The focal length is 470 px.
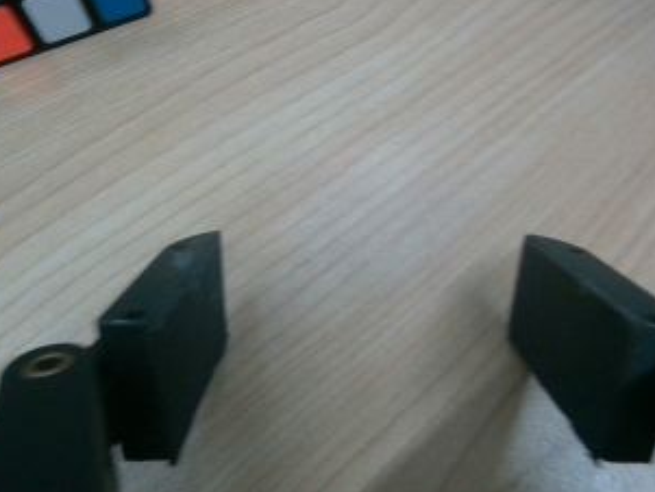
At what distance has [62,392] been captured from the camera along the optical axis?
57 mm

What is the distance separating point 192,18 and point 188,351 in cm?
12.6

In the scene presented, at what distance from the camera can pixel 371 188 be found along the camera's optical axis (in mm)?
123

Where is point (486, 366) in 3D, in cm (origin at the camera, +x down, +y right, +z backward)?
(2.6, 3.4, -10.1)

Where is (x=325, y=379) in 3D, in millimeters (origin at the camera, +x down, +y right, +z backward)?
(28, 0, -99)

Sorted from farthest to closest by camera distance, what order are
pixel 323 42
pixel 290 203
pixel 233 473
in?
pixel 323 42
pixel 290 203
pixel 233 473

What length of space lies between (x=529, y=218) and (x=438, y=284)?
0.031m

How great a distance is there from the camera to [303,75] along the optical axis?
143mm

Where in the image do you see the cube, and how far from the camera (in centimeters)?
(29, 18), 13.9 centimeters

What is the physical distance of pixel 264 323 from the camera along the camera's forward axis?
0.345 feet

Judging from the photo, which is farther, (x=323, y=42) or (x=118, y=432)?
(x=323, y=42)

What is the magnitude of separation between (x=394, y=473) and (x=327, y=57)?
0.118 metres

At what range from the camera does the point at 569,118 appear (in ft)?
0.448

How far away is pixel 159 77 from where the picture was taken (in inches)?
5.61

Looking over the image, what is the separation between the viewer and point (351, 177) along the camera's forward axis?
125 mm

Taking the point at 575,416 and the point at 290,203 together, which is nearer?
the point at 575,416

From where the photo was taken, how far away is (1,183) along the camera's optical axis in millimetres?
123

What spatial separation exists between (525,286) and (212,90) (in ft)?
0.340
